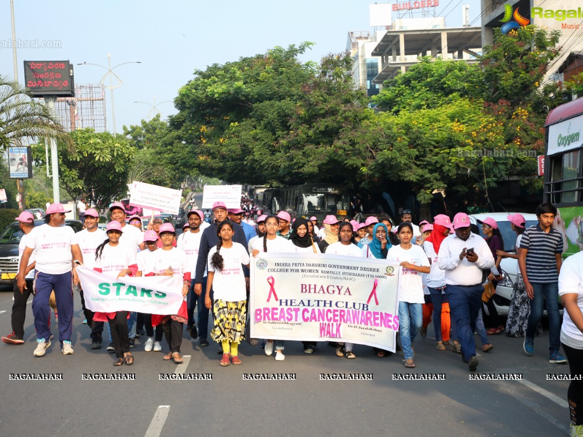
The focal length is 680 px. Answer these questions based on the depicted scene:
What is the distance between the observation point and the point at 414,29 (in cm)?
7173

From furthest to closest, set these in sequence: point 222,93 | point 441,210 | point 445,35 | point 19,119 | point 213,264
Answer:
point 445,35
point 222,93
point 441,210
point 19,119
point 213,264

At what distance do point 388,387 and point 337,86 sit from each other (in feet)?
74.1

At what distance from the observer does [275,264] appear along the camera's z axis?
810 centimetres

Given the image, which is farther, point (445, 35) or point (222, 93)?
point (445, 35)

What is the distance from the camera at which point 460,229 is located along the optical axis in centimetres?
751

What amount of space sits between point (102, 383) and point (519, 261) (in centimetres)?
495

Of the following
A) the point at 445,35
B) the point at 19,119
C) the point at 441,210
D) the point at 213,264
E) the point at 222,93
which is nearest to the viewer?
the point at 213,264

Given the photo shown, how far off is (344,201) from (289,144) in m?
3.51

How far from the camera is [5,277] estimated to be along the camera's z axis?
16.0 meters

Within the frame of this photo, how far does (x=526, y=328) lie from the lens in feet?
28.2

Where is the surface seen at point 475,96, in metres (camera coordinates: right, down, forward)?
(7.56, -5.00, 27.82)

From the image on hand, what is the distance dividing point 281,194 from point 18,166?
1318cm

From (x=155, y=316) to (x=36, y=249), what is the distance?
1.67 metres

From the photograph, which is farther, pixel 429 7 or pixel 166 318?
pixel 429 7

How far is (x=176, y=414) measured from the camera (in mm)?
5830

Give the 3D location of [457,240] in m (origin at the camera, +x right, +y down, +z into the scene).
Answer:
(1.86, 0.24, 7.58)

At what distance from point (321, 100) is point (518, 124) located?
8312 millimetres

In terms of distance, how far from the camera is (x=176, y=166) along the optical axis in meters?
42.1

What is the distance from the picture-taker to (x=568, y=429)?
529 centimetres

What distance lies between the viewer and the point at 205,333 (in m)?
9.06

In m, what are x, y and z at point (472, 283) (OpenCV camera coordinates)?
(2.01, 0.72, 7.48)

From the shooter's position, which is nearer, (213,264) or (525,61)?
(213,264)
